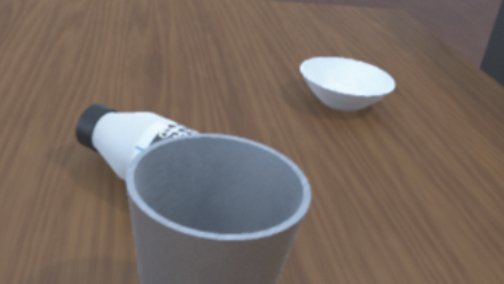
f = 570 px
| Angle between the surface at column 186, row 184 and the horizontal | 81 deg |
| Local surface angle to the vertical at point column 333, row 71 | 41 deg |
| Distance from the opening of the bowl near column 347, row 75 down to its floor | 0.8 inches |
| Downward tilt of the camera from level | 29 deg |
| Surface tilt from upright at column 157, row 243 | 9 deg |
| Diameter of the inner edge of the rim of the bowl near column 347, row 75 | 3.2 inches |
